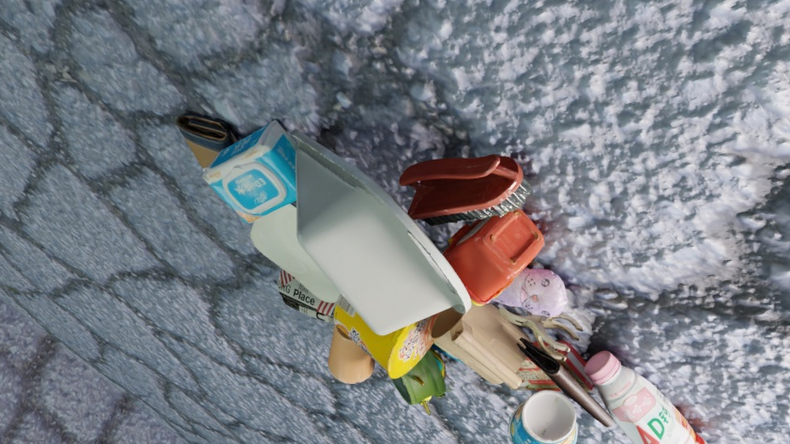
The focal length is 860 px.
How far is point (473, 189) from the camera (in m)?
0.849
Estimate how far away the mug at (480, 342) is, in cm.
108.2
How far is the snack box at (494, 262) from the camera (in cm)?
92.2
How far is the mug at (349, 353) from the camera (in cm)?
136.8
